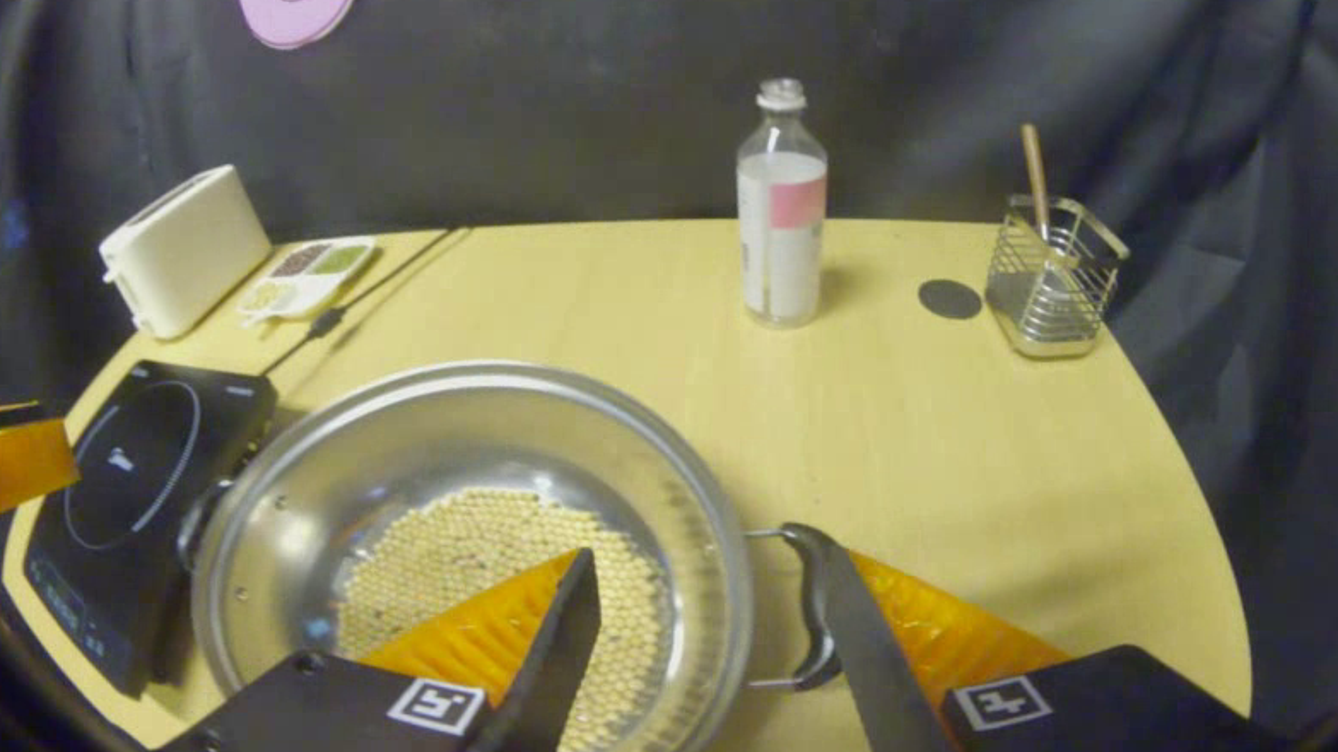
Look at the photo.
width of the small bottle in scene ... 58 mm
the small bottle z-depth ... 340 mm
